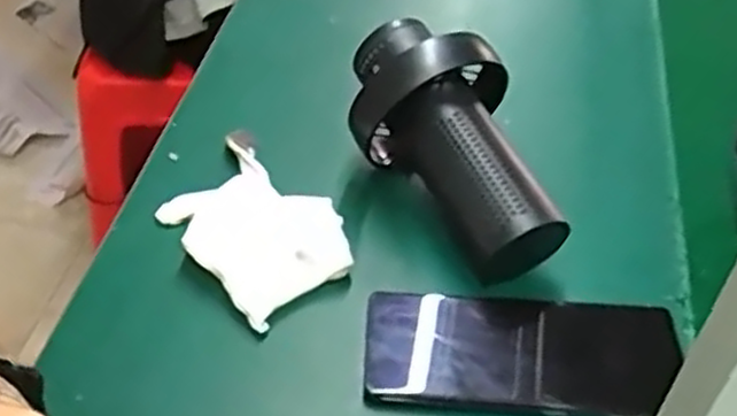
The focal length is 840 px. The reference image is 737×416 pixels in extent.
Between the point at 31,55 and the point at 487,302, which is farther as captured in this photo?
the point at 31,55

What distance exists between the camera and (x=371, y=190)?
0.57 m

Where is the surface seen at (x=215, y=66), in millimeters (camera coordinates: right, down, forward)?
(-122, -113, 661)

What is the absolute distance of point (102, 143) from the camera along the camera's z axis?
1.18m

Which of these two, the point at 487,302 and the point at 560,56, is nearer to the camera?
the point at 487,302

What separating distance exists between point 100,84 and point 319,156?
662 millimetres

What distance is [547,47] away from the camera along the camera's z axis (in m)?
0.71

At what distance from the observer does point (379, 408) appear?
1.438 ft

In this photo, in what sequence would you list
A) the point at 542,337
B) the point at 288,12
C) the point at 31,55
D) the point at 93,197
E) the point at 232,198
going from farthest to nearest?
the point at 31,55 → the point at 93,197 → the point at 288,12 → the point at 232,198 → the point at 542,337

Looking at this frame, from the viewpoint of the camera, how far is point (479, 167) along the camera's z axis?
48.9cm

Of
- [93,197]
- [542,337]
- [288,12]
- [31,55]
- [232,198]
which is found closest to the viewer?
[542,337]

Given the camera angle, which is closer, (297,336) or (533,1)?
(297,336)

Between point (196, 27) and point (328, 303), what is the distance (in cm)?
64.1

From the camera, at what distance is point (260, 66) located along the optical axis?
66.9 cm

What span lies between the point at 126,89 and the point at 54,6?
1.01 metres

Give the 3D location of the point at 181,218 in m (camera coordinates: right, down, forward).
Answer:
(-0.119, 0.007, 0.524)

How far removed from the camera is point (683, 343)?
0.48 m

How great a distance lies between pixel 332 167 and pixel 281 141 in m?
0.04

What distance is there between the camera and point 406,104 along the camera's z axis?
53.2cm

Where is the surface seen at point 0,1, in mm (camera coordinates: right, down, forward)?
(-906, -511, 1982)

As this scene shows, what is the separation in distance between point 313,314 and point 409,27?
19.6cm

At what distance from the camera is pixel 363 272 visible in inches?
19.74

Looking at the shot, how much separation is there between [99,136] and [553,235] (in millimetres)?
861
